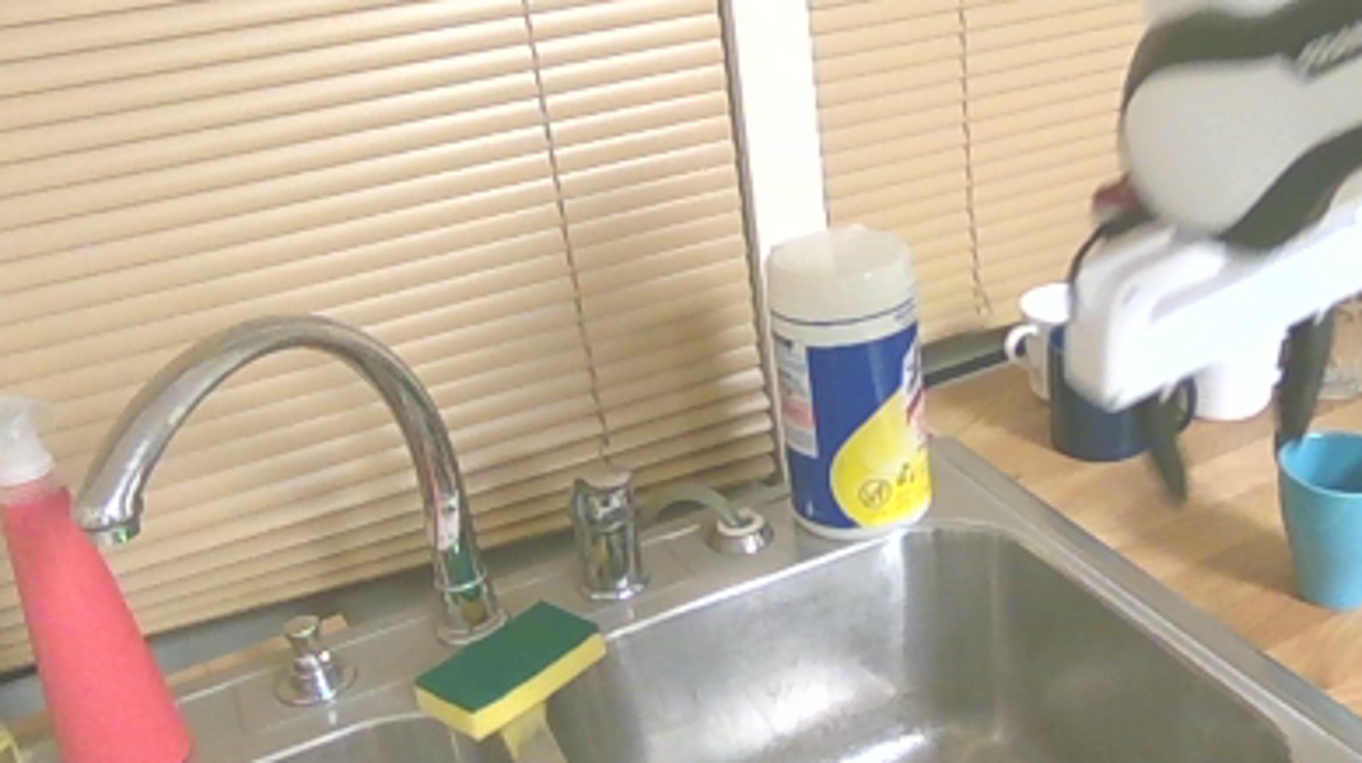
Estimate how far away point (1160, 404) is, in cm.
73.4
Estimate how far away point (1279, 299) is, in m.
0.730
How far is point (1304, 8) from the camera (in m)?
0.482
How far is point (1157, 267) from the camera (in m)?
0.675
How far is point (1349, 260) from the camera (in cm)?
74.5
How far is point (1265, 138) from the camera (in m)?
0.508
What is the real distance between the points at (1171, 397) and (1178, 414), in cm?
1.4
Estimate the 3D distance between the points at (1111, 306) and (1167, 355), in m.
0.052
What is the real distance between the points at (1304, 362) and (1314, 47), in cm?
33.0
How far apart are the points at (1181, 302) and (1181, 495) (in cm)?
13.2
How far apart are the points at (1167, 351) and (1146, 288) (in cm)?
4.3
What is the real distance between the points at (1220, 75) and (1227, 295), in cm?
21.6
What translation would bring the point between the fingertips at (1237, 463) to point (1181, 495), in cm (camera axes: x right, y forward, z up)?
-3.8, -2.6, -1.5
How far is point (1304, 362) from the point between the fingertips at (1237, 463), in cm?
7.0
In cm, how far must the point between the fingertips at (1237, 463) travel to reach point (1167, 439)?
7.3
